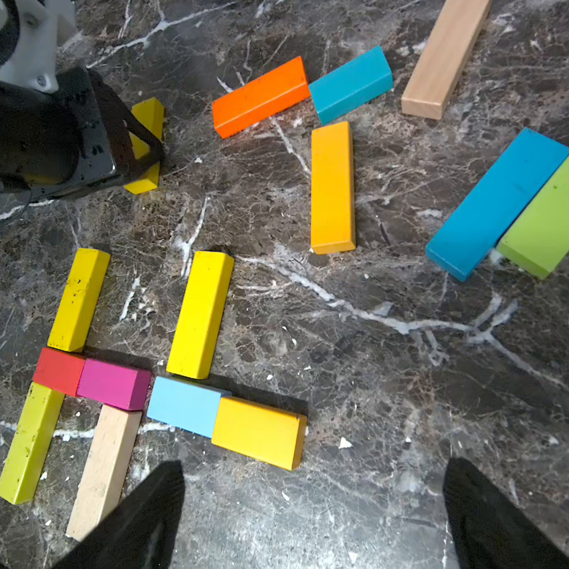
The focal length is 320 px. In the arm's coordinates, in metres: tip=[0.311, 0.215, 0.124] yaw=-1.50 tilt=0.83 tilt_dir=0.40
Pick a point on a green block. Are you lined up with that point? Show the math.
Green block: at (557, 215)
Spot straight below the gripper: (371, 438)
Error right in the image ≈ 0.111 m
Error up in the image ≈ 0.113 m
Image right, in the arm's axes = (cos(yaw), sin(yaw)) = (cos(-1.50), sin(-1.50)) = (0.071, -0.997)
Image up, in the arm's axes = (-sin(yaw), cos(yaw)) = (0.997, 0.071)
Move = error right · image right + error up · image up = 0.111 · (0.071, -0.997) + 0.113 · (0.997, 0.071) = (0.121, -0.103) m
Target = tip + move = (0.311, 0.215) + (0.121, -0.103) = (0.432, 0.112) m
Distance to move = √(0.121² + (-0.103)²) = 0.159 m
Lined up (within 0.02 m)? 0.159 ≥ 0.02, so no
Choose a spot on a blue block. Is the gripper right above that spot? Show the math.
Blue block: at (496, 202)
Spot straight below the gripper: (371, 438)
Error right in the image ≈ 0.083 m
Error up in the image ≈ 0.126 m
Image right, in the arm's axes = (cos(yaw), sin(yaw)) = (cos(-1.50), sin(-1.50)) = (0.071, -0.997)
Image up, in the arm's axes = (-sin(yaw), cos(yaw)) = (0.997, 0.071)
Move = error right · image right + error up · image up = 0.083 · (0.071, -0.997) + 0.126 · (0.997, 0.071) = (0.132, -0.074) m
Target = tip + move = (0.311, 0.215) + (0.132, -0.074) = (0.443, 0.141) m
Distance to move = √(0.132² + (-0.074)²) = 0.151 m
Lined up (within 0.02 m)? 0.151 ≥ 0.02, so no
